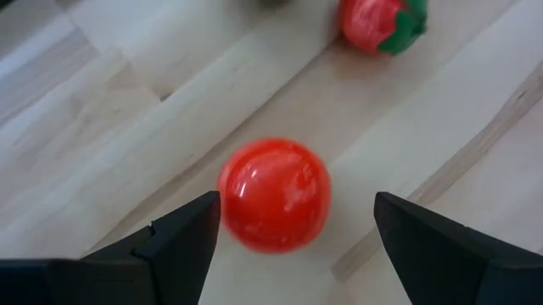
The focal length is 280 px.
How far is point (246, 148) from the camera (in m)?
0.12
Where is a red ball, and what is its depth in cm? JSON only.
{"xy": [273, 195], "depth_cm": 10.9}
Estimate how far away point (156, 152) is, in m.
0.15
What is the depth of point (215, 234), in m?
0.10
